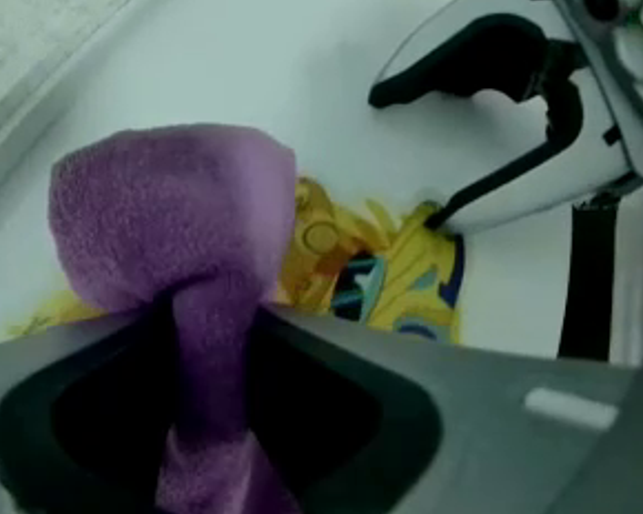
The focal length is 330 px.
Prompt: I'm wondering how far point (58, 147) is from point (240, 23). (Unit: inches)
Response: About 5.1 in.

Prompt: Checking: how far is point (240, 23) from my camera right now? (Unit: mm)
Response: About 164 mm.

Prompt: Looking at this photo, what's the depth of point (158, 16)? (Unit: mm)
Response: About 142 mm.

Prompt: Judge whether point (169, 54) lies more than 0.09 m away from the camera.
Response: Yes.

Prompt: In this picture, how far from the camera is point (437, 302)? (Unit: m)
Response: About 0.177 m.

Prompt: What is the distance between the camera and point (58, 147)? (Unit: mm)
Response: About 113 mm.

